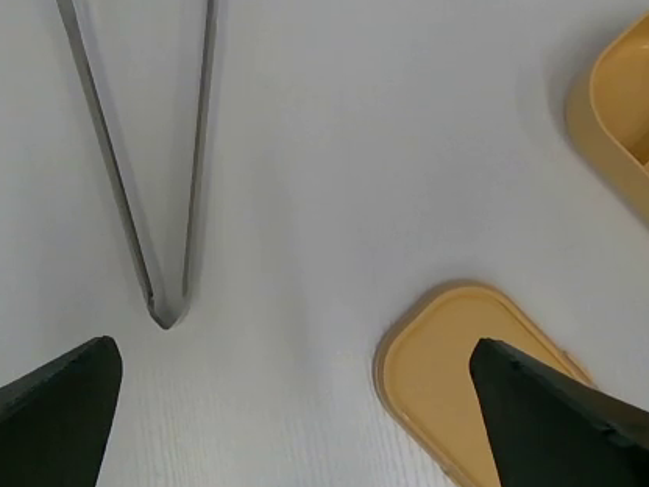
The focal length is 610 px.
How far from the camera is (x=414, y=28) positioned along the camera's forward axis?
1.308 feet

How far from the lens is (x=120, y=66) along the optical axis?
388 mm

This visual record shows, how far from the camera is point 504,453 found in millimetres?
130

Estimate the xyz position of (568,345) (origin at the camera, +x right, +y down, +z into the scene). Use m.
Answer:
(0.150, 0.063, 0.373)

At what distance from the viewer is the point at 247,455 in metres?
0.356

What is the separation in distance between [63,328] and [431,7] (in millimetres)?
308

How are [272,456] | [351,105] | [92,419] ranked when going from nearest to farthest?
[92,419] → [272,456] → [351,105]

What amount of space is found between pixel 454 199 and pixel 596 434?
0.986 feet

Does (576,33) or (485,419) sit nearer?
(485,419)

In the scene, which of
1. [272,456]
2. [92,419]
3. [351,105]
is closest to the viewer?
[92,419]

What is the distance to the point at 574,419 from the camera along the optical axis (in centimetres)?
9.8

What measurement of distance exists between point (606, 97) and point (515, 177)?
0.253 ft

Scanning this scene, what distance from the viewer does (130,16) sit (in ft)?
1.291

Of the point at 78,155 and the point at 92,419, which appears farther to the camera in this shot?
the point at 78,155

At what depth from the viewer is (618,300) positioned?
1.241 ft

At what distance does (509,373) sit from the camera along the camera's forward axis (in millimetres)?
129

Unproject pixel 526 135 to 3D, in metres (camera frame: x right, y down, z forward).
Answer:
(0.128, -0.068, 0.391)

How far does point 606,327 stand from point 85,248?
12.79 inches

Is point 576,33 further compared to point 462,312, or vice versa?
point 576,33

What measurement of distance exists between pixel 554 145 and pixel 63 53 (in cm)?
31.7

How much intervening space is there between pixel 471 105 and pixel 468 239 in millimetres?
86

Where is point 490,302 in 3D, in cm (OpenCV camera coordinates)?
(10.0, 3.6, 36.9)

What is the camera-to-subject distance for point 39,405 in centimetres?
10.1
